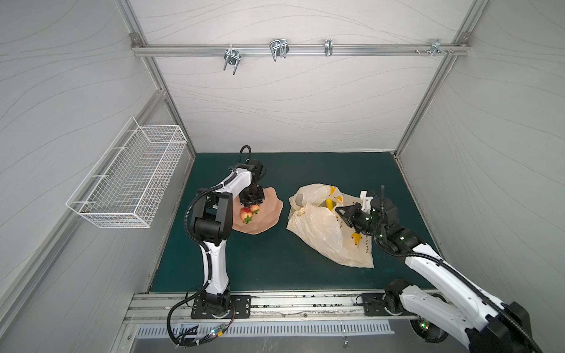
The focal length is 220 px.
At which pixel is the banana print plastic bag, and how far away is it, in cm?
(314, 215), 76.4 cm
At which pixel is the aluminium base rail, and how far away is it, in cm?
(340, 307), 76.6 cm
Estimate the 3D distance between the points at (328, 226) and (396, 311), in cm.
32.5
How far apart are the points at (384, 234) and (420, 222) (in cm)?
51.3
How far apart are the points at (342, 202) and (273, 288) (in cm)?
40.8
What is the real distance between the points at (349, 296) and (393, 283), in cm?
18.1
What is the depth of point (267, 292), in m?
0.796
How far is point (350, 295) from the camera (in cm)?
78.8
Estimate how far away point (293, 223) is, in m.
0.833
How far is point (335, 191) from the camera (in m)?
0.895
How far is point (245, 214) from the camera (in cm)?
93.9
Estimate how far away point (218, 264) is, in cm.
59.7
